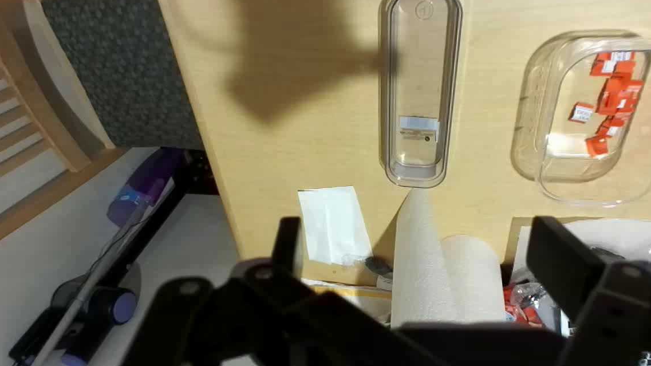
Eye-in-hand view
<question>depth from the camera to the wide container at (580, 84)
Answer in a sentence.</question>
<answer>It's about 49.7 cm away.</answer>
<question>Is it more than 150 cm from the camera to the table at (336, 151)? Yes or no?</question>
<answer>No.</answer>
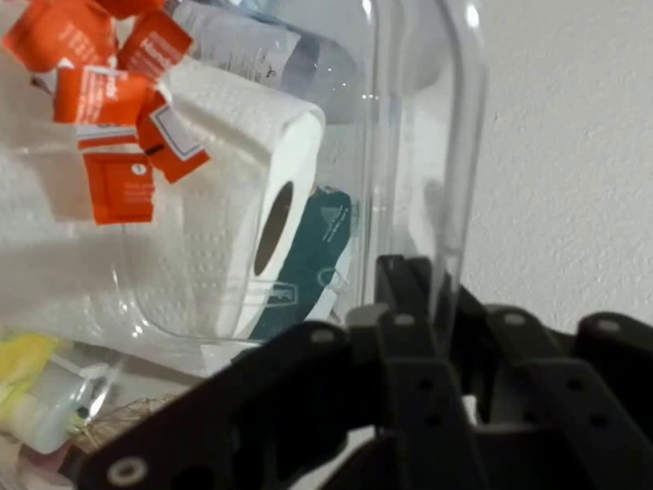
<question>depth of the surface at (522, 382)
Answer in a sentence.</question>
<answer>It's about 10.5 cm away.</answer>
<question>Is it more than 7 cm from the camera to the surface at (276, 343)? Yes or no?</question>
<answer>Yes.</answer>
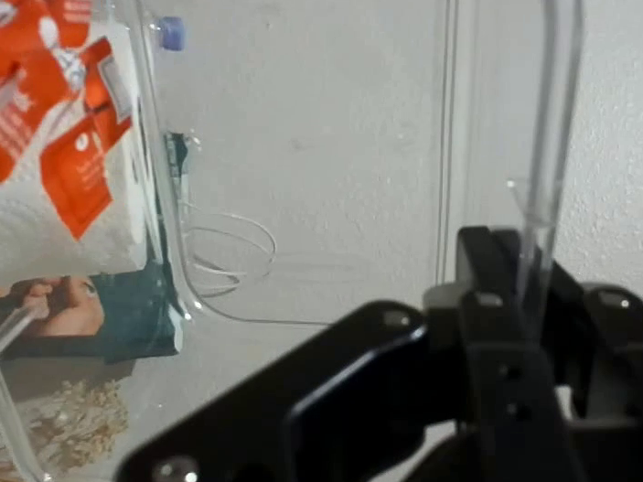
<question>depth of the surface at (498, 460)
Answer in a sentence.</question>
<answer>It's about 7.8 cm away.</answer>
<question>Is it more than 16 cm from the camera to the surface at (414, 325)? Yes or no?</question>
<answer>No.</answer>
